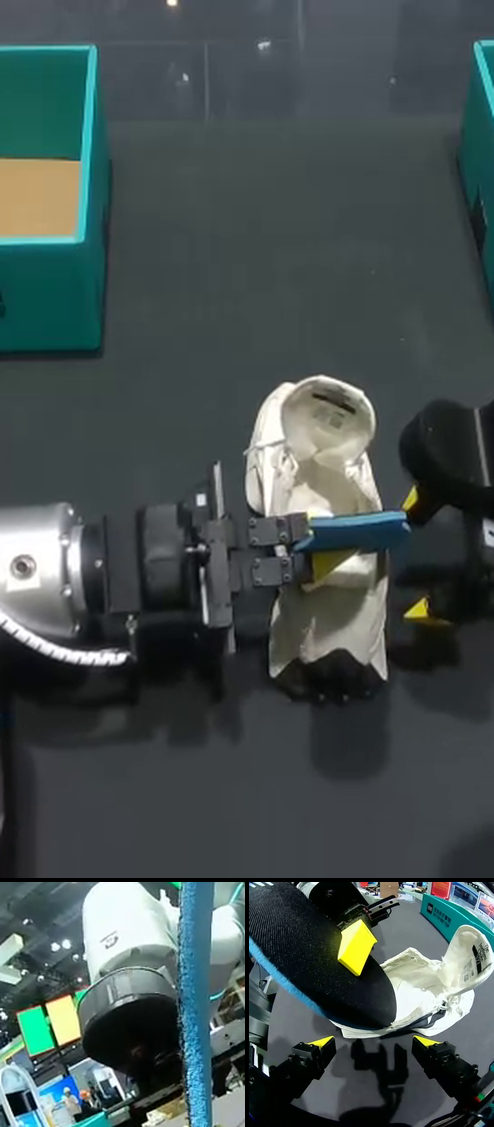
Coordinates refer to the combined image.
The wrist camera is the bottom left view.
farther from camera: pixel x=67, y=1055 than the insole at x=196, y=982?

Yes.

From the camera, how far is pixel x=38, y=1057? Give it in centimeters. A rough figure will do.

~751 centimeters.

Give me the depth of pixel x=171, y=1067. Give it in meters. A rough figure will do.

~0.20 meters.

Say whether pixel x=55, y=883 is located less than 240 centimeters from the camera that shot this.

No.

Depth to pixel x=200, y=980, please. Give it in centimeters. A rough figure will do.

~7 centimeters.

